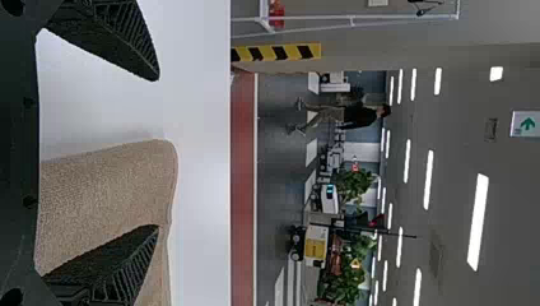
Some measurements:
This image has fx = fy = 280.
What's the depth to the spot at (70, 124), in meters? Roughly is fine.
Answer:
about 0.24 meters
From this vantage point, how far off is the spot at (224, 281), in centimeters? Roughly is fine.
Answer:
about 57 centimeters
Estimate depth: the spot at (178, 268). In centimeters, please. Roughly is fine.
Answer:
about 41 centimeters
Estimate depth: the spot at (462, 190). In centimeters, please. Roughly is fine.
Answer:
about 406 centimeters
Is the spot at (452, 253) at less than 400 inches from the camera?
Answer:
yes
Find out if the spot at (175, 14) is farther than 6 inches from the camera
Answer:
yes
